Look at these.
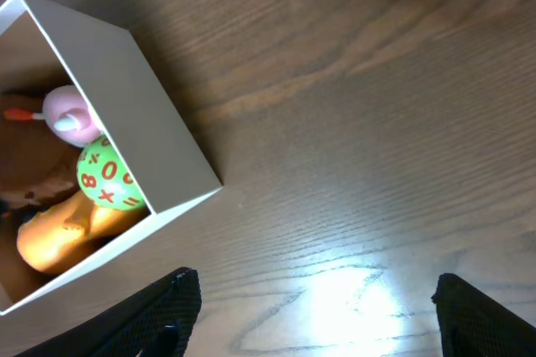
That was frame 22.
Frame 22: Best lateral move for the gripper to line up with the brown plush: left.
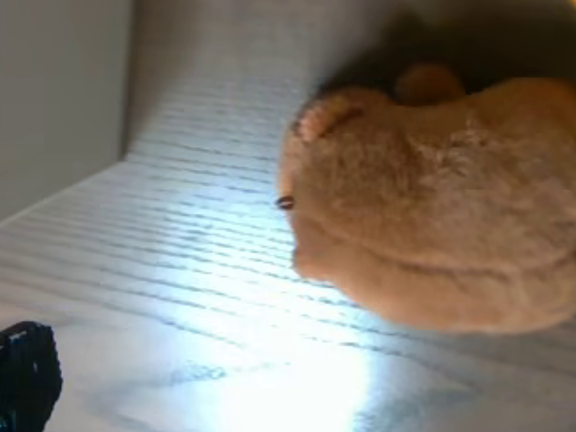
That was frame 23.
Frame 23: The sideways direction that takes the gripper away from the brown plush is left.
